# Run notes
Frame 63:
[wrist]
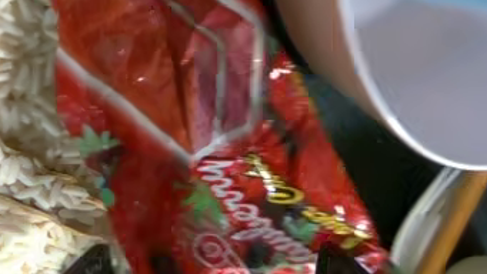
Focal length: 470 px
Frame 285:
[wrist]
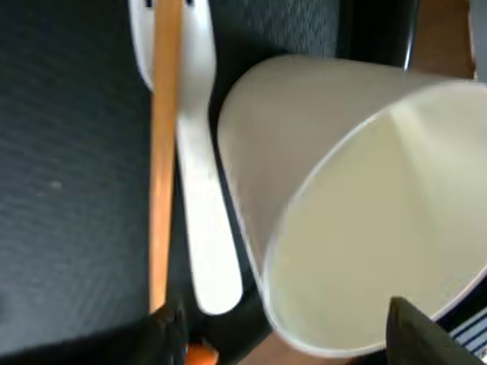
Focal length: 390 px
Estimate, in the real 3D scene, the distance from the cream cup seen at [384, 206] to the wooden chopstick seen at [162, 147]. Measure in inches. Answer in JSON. {"answer_in": 3.2}
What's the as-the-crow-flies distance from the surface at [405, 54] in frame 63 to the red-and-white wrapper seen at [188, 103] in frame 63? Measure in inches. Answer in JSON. {"answer_in": 3.2}
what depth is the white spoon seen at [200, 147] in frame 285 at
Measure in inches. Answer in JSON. {"answer_in": 5.8}
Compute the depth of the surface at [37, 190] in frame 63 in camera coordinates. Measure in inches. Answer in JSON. {"answer_in": 4.1}
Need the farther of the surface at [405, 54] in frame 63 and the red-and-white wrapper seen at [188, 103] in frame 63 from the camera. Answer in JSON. {"answer": "surface at [405, 54] in frame 63"}
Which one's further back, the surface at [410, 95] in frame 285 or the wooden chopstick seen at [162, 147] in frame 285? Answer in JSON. {"answer": "wooden chopstick seen at [162, 147] in frame 285"}
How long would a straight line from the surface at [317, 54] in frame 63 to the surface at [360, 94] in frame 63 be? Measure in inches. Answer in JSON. {"answer_in": 0.6}
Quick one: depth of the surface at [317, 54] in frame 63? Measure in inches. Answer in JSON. {"answer_in": 4.4}
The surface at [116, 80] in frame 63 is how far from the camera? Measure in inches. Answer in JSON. {"answer_in": 3.8}
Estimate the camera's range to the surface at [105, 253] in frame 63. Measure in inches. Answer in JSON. {"answer_in": 3.5}
